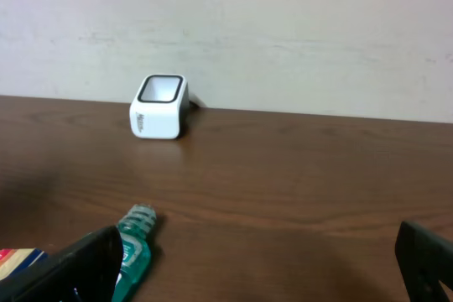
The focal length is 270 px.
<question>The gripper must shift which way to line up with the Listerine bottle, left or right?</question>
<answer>left</answer>
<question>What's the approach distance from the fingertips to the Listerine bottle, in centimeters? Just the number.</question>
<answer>15.3</answer>
